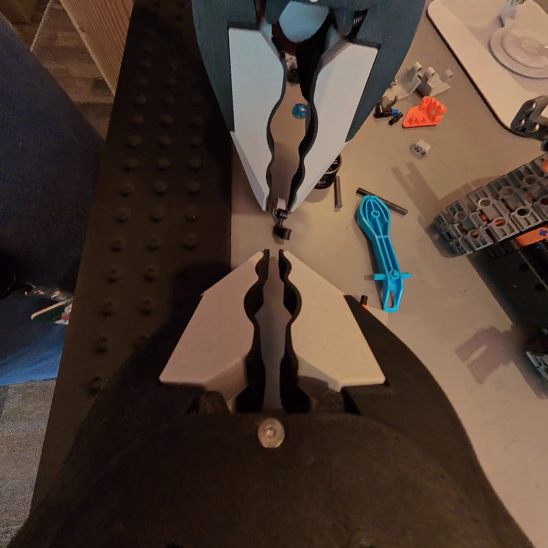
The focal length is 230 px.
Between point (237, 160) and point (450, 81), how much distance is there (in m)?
0.26

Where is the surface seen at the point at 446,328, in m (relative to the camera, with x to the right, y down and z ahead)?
(0.132, 0.042, 0.175)

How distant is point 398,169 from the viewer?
217mm

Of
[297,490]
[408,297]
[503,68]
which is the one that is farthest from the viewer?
[503,68]

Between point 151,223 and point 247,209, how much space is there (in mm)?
74

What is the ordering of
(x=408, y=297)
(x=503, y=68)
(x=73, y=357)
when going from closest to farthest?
(x=73, y=357) < (x=408, y=297) < (x=503, y=68)

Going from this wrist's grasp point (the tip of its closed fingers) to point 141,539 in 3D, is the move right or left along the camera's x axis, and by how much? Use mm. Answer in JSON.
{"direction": "left", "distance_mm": 22}

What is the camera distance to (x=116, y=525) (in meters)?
0.04

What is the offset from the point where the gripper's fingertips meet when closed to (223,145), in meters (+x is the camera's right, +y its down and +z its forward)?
(-0.042, -0.089, 0.034)

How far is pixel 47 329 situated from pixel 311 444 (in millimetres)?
266

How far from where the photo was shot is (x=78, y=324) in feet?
0.46

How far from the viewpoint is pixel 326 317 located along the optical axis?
84mm

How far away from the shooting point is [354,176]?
0.21 metres

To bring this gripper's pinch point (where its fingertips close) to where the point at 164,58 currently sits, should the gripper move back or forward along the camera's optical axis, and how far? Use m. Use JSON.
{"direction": "forward", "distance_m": 0.055}

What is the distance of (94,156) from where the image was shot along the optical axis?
0.681ft

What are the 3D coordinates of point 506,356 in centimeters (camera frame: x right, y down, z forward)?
(17.4, 6.2, 17.2)

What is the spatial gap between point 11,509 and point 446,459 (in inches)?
67.04

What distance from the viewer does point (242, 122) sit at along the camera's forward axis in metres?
0.12

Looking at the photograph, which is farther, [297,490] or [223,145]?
[223,145]

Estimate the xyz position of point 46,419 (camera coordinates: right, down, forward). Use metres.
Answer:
(-1.034, 0.661, 1.043)

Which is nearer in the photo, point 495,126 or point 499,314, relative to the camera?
point 499,314

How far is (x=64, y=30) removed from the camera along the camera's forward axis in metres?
1.72

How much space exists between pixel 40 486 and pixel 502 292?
0.33 m

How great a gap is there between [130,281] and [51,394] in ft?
4.75

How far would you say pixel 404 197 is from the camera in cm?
20.8

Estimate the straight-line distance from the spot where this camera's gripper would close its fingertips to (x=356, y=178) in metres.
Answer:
0.12

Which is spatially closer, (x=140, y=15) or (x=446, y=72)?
(x=140, y=15)
